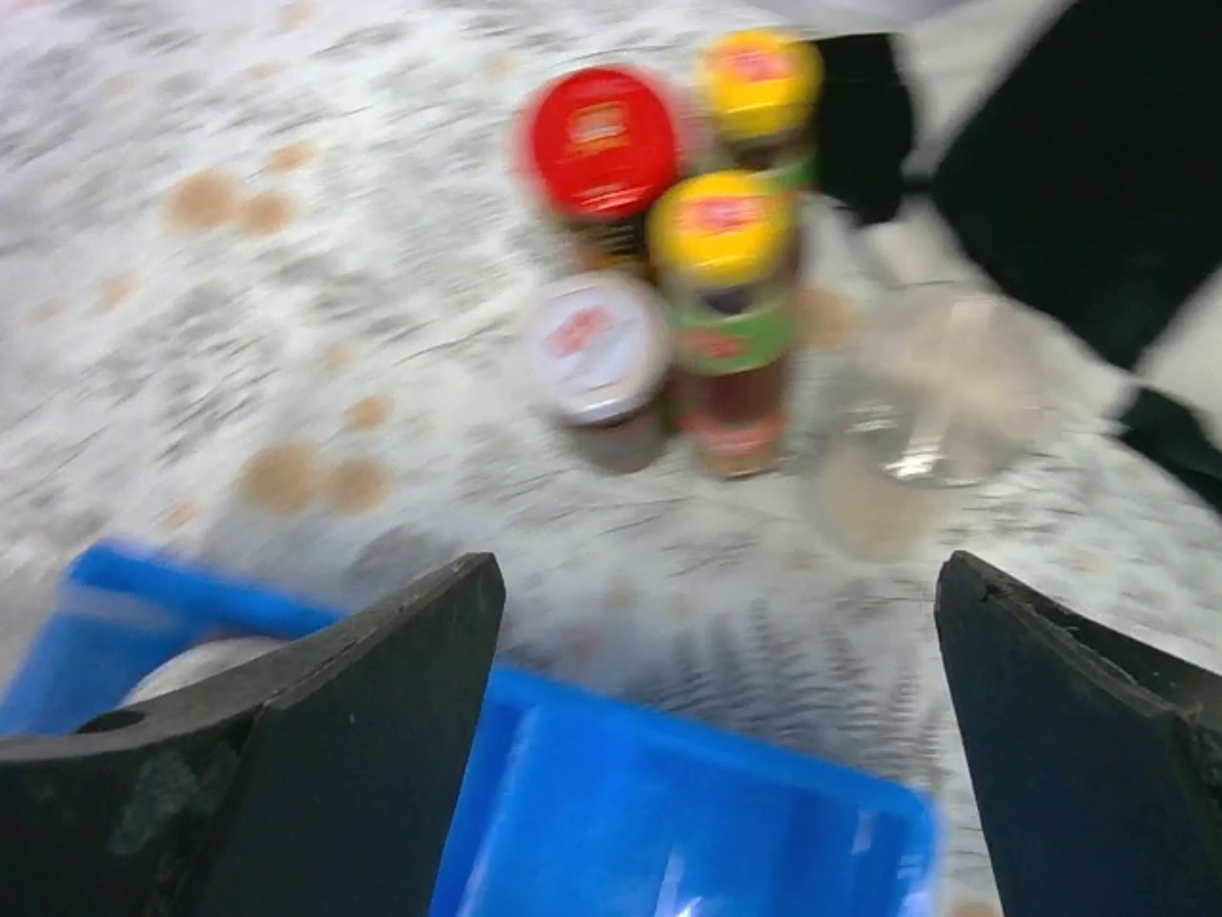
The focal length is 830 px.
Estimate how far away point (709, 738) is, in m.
0.302
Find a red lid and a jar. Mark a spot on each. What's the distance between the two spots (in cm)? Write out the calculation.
Red lid: at (600, 138), depth: about 30.9 cm
Jar: at (594, 329), depth: about 33.1 cm
Offset in the image plane: about 6.9 cm
Depth offset = 33.1 - 30.9 = 2.2 cm
Distance = sqrt(offset in the image plane^2 + depth offset^2) = sqrt(6.9^2 + 2.2^2) = 7.2 cm
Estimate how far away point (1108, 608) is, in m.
0.387
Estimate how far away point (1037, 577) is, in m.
0.392
